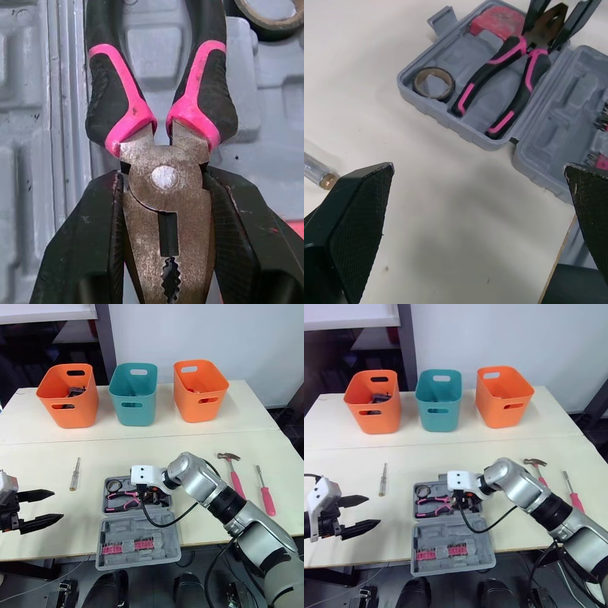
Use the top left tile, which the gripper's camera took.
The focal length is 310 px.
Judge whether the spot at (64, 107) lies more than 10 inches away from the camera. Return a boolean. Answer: False
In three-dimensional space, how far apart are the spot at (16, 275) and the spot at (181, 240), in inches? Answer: ~3.2 inches
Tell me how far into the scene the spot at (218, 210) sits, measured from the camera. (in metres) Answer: The camera is 0.081 metres from the spot at (218, 210).
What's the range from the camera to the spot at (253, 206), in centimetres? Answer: It's about 7.3 centimetres away.
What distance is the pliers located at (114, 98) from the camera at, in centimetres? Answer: 9.9 centimetres.
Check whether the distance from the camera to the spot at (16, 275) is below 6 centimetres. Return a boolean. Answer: False
